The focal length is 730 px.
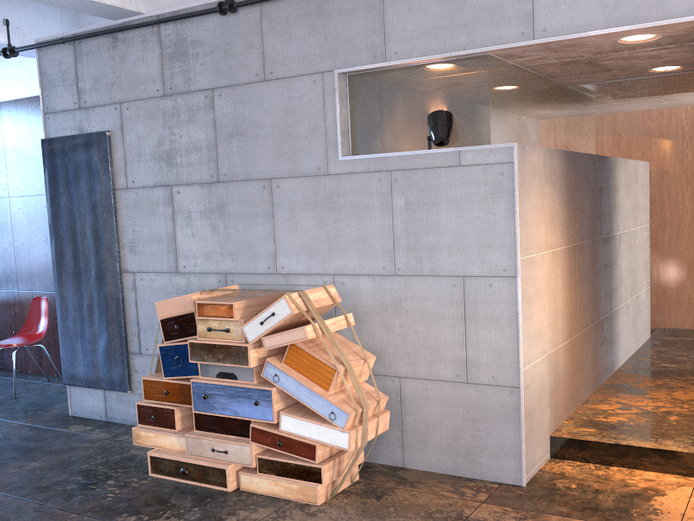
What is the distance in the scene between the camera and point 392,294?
4.92 meters

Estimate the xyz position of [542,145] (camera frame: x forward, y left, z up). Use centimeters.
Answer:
(541, -146, 86)

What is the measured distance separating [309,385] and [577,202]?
255cm

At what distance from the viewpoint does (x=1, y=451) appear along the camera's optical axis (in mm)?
5956

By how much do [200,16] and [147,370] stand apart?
9.48ft

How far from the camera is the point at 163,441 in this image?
5197 millimetres

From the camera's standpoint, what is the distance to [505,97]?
15.6ft

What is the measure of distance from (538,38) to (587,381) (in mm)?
2881

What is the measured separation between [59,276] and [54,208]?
601mm

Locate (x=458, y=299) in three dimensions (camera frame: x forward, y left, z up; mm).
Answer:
(4658, -714, -252)

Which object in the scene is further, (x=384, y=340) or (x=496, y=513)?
(x=384, y=340)

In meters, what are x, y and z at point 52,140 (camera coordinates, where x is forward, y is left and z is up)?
(6.63, 2.56, 1.05)

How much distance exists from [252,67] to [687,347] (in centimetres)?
526

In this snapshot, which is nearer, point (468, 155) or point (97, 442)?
point (468, 155)

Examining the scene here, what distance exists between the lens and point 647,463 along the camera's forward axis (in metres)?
4.62

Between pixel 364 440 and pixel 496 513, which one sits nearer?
pixel 496 513

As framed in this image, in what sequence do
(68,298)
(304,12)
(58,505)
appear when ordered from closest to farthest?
(58,505) → (304,12) → (68,298)

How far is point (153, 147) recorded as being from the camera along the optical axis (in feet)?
19.7

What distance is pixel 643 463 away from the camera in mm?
4629

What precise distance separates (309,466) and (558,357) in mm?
1949

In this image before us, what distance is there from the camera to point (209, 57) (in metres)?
5.60

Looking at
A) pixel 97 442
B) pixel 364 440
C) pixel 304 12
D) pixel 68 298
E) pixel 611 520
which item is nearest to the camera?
pixel 611 520

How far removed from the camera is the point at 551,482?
4551 millimetres
